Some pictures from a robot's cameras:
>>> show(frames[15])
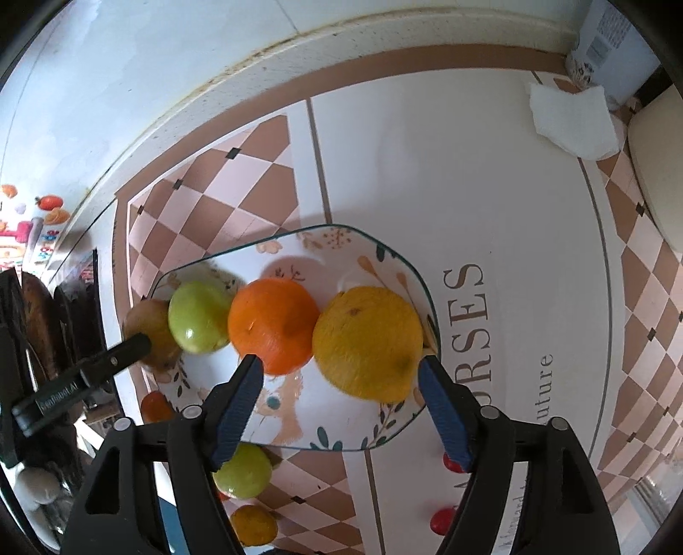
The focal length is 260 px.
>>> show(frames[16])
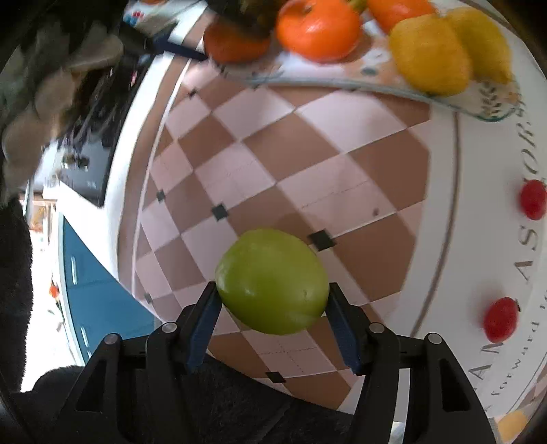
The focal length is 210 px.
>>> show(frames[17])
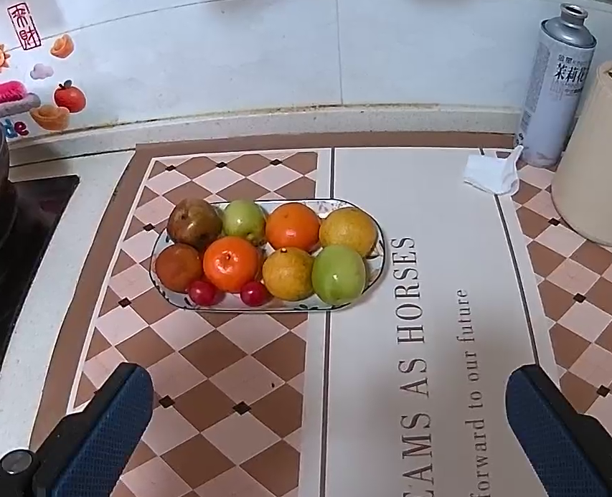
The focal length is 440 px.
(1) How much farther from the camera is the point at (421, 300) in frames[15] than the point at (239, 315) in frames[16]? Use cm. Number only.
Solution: 4.8
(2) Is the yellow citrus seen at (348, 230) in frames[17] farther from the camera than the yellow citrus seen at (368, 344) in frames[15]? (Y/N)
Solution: Y.
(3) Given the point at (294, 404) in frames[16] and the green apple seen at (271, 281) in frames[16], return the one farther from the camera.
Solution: point at (294, 404) in frames[16]
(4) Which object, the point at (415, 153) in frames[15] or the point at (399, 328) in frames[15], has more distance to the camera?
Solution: point at (415, 153) in frames[15]
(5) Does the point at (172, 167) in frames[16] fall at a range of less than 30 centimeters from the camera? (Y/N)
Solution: Y.
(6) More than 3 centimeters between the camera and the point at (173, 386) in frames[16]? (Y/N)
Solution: Y.
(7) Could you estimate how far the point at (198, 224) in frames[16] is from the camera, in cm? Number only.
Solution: 17.3
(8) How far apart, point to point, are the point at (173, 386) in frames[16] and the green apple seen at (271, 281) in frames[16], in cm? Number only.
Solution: 6.1
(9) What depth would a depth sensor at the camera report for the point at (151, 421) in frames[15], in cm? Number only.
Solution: 20.3
